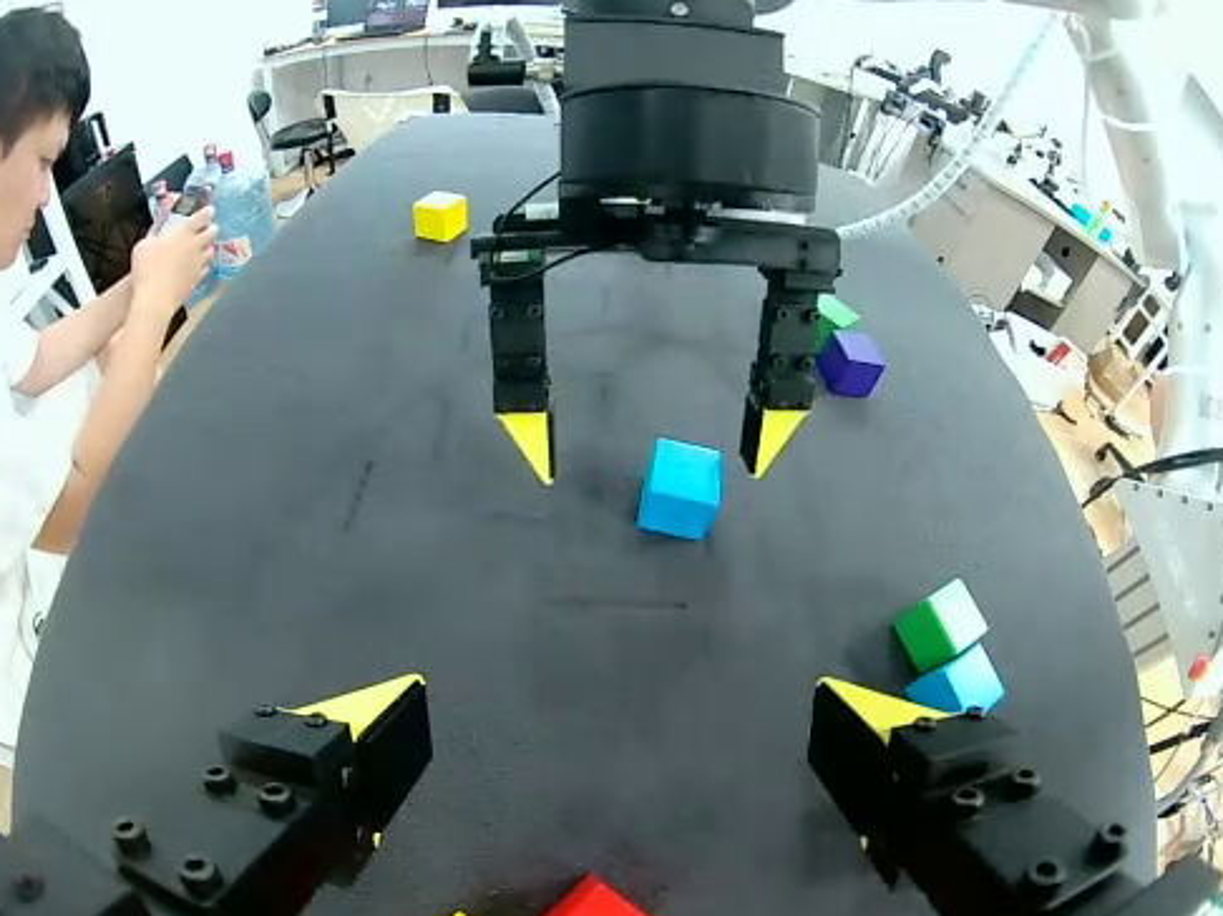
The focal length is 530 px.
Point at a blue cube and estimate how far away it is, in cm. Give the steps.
Location: (680, 499)
Endpoints: (673, 534), (693, 445)
Size in the image = sqrt((693 - 673)^2 + (534 - 445)^2) = 91 px
True size: about 4.0 cm
Depth = focal length * true size / size in the image = 530 * 4.0 / 91 = 23.3 cm
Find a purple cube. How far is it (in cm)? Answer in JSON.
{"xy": [849, 361], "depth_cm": 29.6}
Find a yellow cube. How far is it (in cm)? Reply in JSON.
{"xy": [439, 215], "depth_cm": 34.3}
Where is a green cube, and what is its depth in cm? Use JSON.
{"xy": [937, 630], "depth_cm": 20.3}
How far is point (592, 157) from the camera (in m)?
0.105
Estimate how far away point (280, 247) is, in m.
0.346
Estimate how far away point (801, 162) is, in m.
0.101
